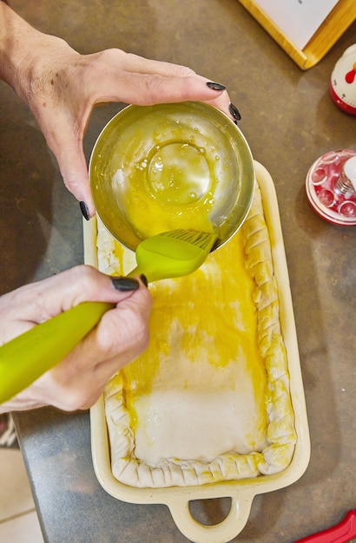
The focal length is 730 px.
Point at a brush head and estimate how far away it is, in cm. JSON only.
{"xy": [173, 253], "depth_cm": 52.5}
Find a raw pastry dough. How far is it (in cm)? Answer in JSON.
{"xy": [205, 371], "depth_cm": 64.4}
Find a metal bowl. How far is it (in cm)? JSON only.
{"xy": [171, 172], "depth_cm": 59.6}
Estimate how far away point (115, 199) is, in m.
0.591
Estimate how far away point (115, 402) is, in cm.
62.1
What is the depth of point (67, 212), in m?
0.697
